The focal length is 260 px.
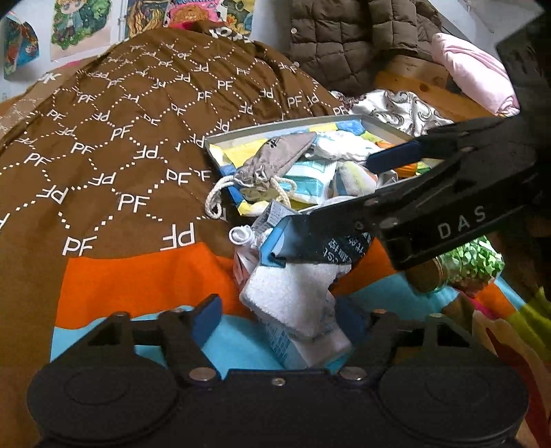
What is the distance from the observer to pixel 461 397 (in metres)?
0.04

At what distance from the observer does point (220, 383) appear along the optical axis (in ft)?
0.19

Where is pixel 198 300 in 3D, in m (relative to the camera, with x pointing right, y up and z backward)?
(-0.059, -0.046, -0.181)

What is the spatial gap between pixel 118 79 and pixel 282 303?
53.2 cm

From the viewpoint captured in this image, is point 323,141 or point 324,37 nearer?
point 323,141

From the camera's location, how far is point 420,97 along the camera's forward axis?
21.64 inches

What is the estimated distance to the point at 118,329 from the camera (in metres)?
0.08

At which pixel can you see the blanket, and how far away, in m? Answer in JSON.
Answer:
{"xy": [138, 276], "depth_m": 0.185}

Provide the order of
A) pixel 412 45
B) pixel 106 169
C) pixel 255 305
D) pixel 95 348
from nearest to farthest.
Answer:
pixel 95 348, pixel 255 305, pixel 106 169, pixel 412 45

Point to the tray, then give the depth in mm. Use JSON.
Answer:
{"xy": [262, 129], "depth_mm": 452}

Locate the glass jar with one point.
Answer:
(465, 262)

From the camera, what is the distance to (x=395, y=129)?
0.46m

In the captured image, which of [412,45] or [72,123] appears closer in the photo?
[72,123]

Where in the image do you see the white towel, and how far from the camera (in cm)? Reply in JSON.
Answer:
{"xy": [289, 286], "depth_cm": 16.5}

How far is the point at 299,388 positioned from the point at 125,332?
6.5cm

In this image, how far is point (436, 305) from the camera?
22.0 centimetres

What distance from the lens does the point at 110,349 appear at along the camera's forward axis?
0.201 ft

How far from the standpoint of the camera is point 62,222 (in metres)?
0.18

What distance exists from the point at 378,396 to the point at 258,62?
645 mm

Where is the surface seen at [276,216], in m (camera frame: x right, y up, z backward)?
(-0.002, 0.018, -0.214)

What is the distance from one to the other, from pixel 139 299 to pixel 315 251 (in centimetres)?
13.4
